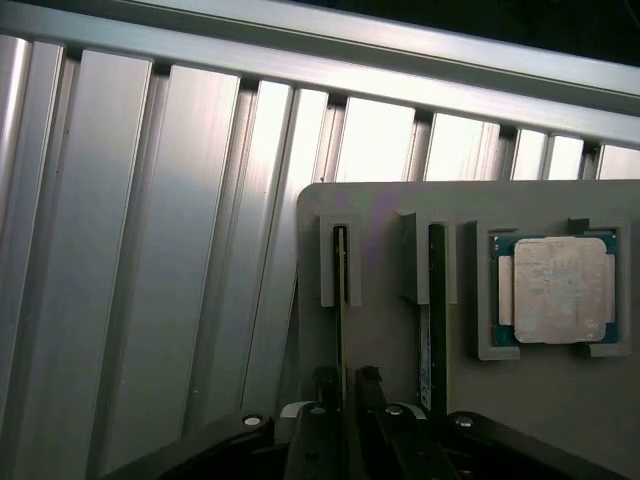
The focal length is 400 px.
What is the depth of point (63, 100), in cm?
17.6
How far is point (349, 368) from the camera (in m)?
0.169
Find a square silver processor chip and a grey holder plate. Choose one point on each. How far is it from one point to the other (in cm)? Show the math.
Square silver processor chip: pixel (552, 290), depth ≈ 15.8 cm
Grey holder plate: pixel (380, 331), depth ≈ 17.1 cm
Difference in the image plane ≈ 7.1 cm
Depth difference = 17.1 − 15.8 = 1.3 cm
Total distance = √(difference in the image plane² + depth difference²) = √(7.1² + 1.3²) = 7.2 cm
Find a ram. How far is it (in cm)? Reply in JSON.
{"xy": [340, 320], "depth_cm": 15.3}
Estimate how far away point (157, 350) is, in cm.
17.6
